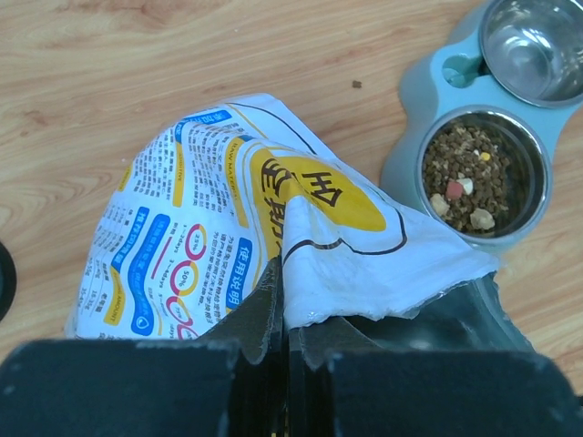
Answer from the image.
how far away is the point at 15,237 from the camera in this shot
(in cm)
38
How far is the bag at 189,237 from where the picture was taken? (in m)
0.19
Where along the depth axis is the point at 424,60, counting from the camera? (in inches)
15
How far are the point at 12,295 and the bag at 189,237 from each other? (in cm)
29
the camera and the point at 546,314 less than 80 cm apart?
yes
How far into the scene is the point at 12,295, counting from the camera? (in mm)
369
